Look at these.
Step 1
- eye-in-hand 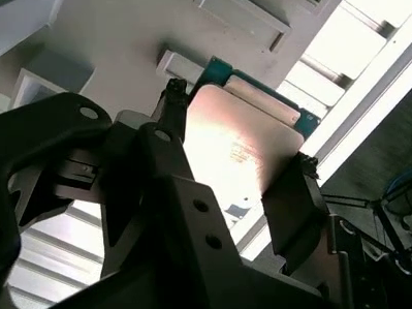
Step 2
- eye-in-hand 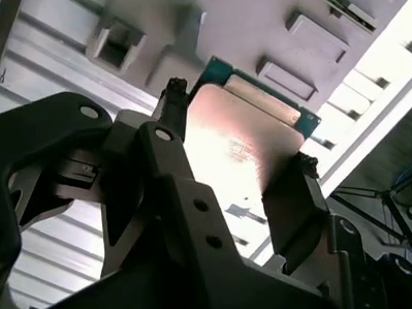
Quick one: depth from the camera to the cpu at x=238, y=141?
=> 14.3 cm.
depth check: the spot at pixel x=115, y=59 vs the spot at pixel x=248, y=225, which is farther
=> The spot at pixel x=248, y=225.
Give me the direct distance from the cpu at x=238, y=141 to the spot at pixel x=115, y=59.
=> 23.7 cm.
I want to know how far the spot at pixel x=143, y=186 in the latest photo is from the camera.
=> 9.8 cm.
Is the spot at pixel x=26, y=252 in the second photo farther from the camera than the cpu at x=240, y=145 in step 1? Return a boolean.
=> True
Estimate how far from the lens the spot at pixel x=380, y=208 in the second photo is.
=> 141.1 cm.
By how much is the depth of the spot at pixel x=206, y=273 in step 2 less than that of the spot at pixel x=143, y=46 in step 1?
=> 18.8 cm.
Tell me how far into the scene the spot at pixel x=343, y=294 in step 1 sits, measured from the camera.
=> 8.6 cm.
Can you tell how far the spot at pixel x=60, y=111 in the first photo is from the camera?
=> 10.2 cm.
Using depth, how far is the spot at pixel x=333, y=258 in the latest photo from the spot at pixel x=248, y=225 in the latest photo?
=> 39.1 cm.
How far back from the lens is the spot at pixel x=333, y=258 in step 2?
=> 10.1 cm.
